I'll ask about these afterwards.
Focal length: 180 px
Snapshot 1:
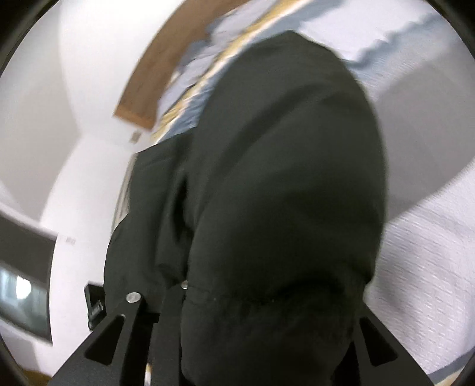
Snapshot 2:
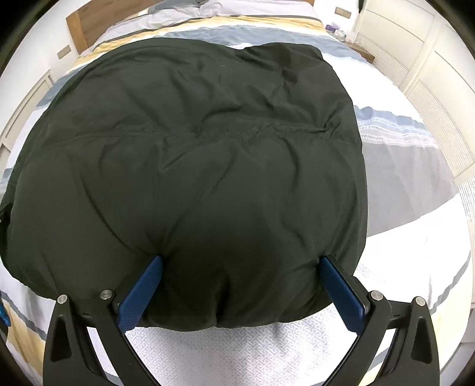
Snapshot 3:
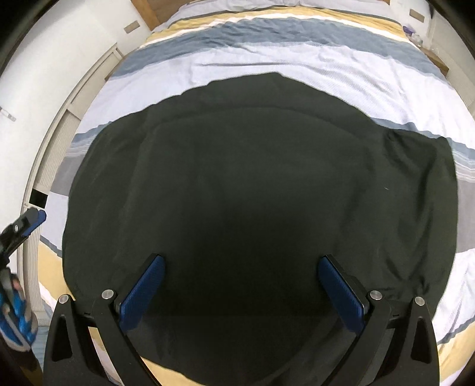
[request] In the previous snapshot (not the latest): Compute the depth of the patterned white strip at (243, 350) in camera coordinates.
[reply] 146 millimeters
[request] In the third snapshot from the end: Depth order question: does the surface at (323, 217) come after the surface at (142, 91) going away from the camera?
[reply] nope
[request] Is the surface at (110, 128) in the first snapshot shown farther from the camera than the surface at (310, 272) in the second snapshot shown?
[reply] yep
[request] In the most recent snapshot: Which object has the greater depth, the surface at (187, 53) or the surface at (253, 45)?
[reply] the surface at (187, 53)
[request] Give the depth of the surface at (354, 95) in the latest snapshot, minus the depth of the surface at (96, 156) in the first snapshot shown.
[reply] -1159 millimeters
